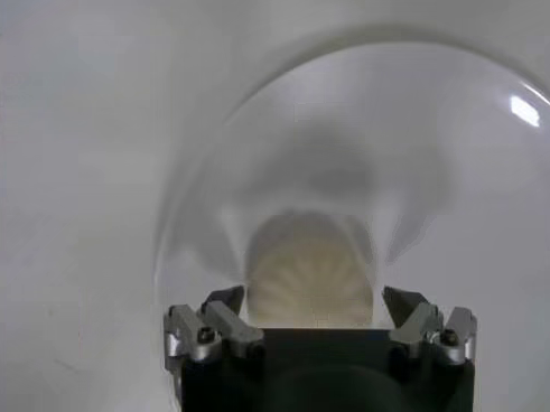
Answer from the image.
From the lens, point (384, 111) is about 23 centimetres away.
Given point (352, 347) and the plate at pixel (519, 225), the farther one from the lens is the plate at pixel (519, 225).
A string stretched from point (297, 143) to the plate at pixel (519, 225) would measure 17 centimetres.
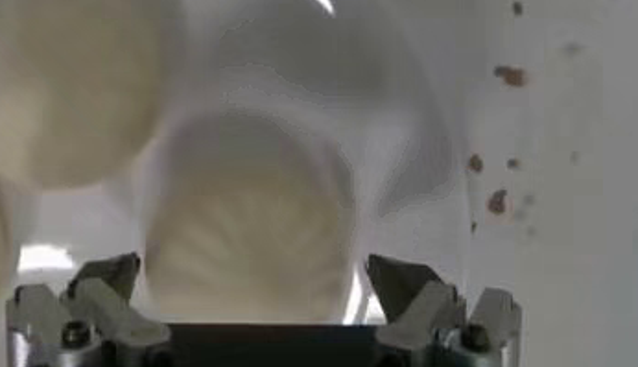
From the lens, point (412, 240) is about 26 centimetres away.
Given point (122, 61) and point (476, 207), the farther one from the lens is point (476, 207).
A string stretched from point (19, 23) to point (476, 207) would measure 21 centimetres.
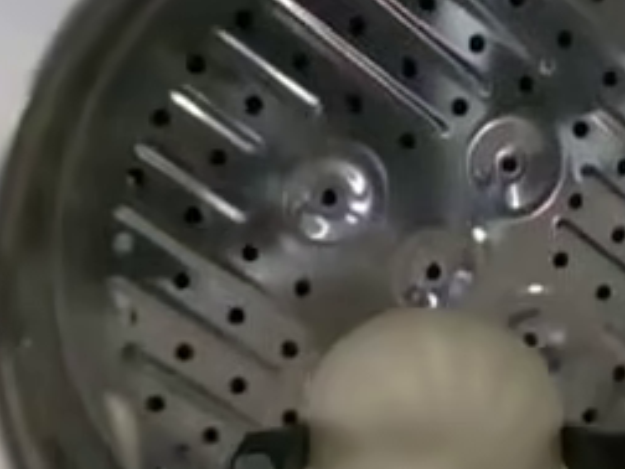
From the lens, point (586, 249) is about 32 centimetres away.
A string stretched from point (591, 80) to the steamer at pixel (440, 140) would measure 7 centimetres.
